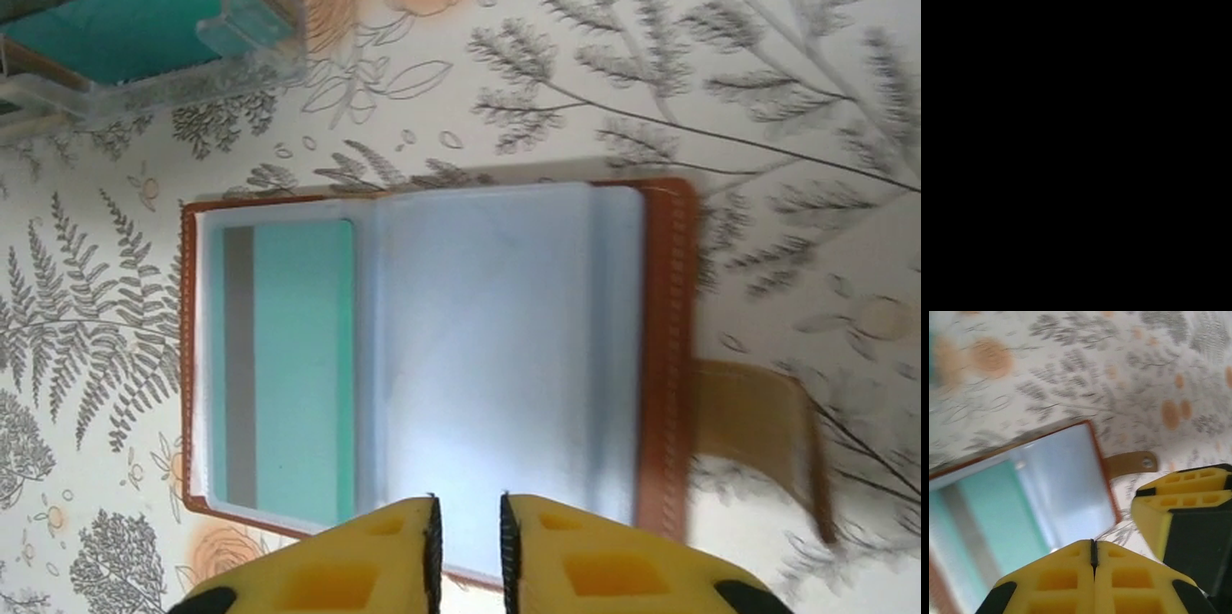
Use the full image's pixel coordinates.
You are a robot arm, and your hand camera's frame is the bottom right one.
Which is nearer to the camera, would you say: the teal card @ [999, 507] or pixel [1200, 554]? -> pixel [1200, 554]
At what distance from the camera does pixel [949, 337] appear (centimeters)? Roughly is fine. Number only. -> 16
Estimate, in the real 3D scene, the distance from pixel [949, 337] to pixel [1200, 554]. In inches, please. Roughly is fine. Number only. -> 8
